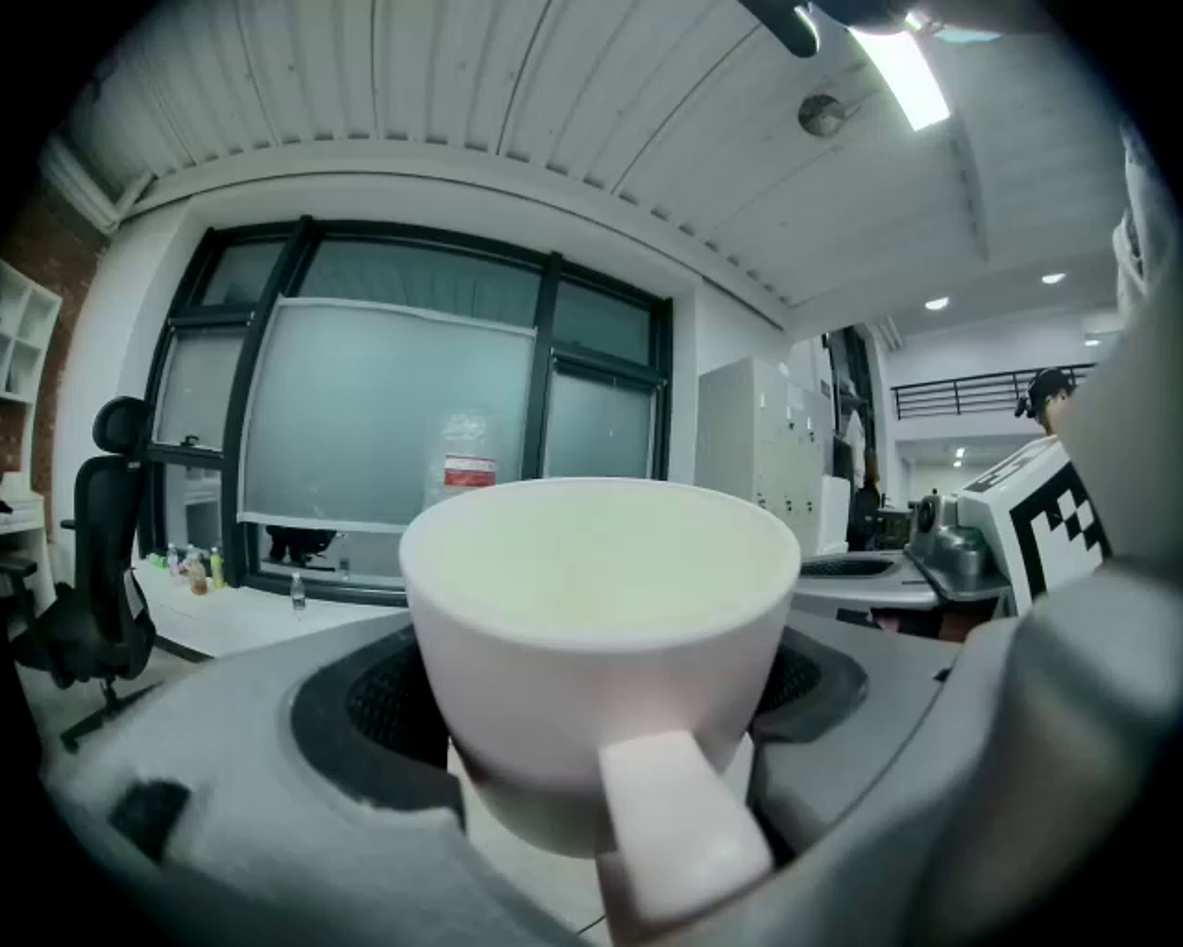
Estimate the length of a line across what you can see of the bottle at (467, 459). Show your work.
Real span ≈ 23.1 cm
Opposite edges: (428, 457), (496, 462)
Span in pixels = √((496 - 428)² + (462 - 457)²) = 68 px
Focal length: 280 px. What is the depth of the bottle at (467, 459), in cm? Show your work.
Depth = focal length × real span / span in pixels = 280 × 23.1 / 68 = 95.1 cm
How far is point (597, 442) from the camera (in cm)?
174.3
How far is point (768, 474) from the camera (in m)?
1.292
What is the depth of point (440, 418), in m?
0.838
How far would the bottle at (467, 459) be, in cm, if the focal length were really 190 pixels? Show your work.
Depth = focal length × real span / span in pixels = 190 × 23.1 / 68 = 64.5 cm
